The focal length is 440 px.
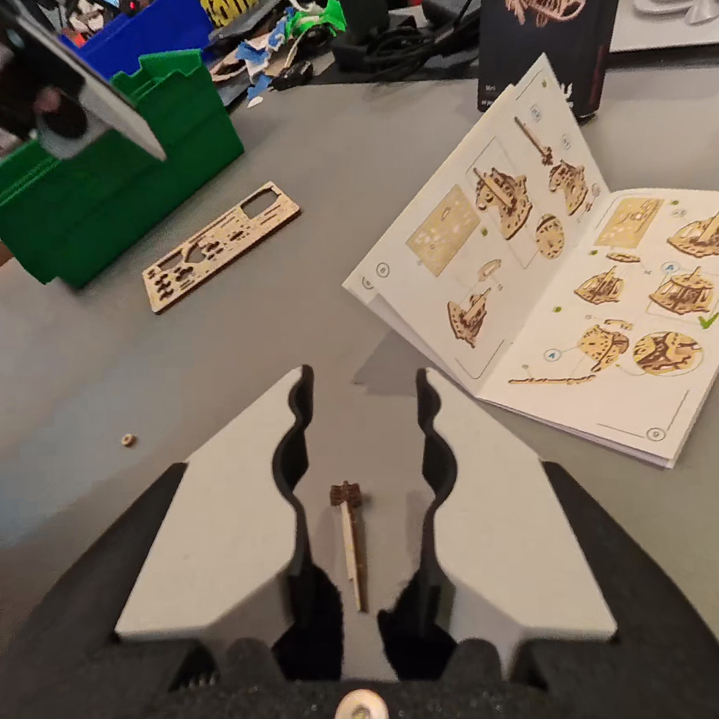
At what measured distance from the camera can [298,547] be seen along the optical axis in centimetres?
7.1

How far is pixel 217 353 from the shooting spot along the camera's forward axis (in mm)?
344

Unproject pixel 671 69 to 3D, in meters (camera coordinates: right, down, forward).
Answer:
(0.223, -0.201, 0.340)

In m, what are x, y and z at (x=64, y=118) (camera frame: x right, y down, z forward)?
(-0.201, -0.158, 0.329)

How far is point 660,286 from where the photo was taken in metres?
0.223

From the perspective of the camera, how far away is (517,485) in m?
0.084

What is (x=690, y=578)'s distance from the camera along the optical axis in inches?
5.64

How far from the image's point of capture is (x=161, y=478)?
3.44 inches

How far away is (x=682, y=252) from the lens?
23.1 cm

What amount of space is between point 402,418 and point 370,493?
0.045 m

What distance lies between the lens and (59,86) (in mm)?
310

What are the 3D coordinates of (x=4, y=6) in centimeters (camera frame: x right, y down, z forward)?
(-21.2, -20.4, 29.9)

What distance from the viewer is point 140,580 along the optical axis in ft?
0.216

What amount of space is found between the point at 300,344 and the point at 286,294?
0.205 ft
